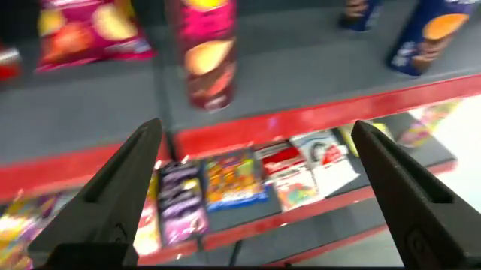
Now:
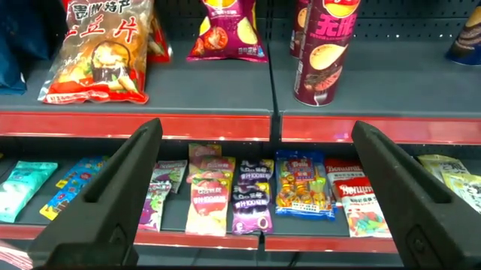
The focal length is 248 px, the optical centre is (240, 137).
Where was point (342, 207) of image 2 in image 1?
[271, 184]
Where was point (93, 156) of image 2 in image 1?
out of view
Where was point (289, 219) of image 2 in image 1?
[223, 211]
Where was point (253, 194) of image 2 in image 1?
[181, 196]
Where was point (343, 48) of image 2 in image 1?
[228, 43]
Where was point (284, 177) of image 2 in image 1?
[211, 169]
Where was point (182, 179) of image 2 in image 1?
hidden
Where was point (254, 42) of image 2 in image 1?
[127, 36]
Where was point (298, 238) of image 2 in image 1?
[236, 228]
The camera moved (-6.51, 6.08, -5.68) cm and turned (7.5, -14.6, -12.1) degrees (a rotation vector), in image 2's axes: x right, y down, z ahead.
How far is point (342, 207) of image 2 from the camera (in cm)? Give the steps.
Match in image 1: (271, 184)
Lens distortion: small
Without the rotation = (271, 184) rotated by (-7.5, 14.6, 12.1) degrees = (325, 236)
Disparity in y = 236 − 207 = 29 px
Pixels from centre = 236 − 137 = 99 px
Depth = (focal length × move down − pixels from centre × move ahead) ÷ disparity = (248 × 6.08 − 99 × (-5.68)) ÷ 29 = (1507.84 − (-562.32)) ÷ 29 = 2070.16 ÷ 29 = 71.4 cm
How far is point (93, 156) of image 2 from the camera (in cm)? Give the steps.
Match in image 1: out of view, so can't triangulate
Estimated depth ≈ 88.5 cm
